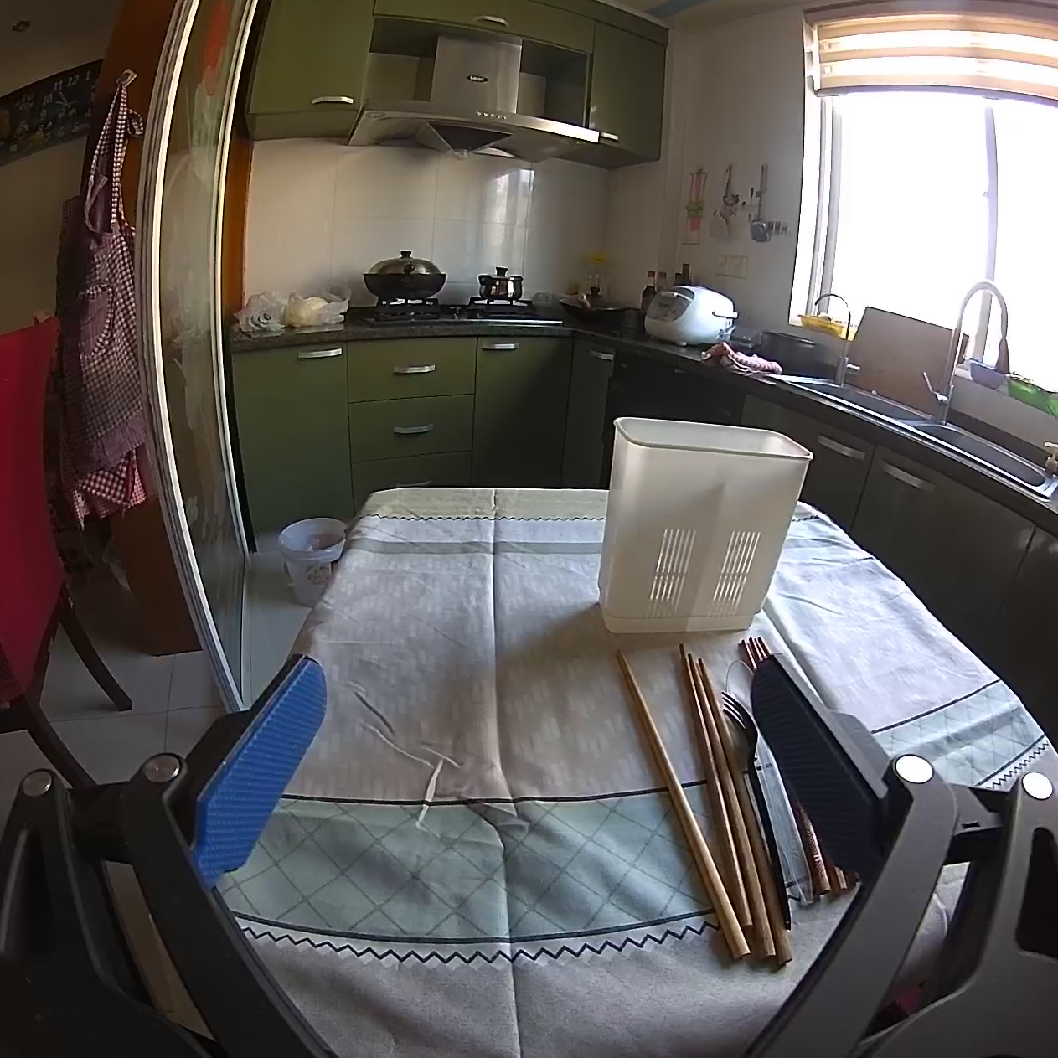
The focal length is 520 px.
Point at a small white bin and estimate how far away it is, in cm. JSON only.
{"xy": [701, 500], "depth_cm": 34.0}
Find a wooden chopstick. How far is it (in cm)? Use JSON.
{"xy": [692, 833], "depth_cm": 23.2}
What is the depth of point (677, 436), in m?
0.380
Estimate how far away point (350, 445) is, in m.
1.722
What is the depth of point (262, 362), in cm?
145.5
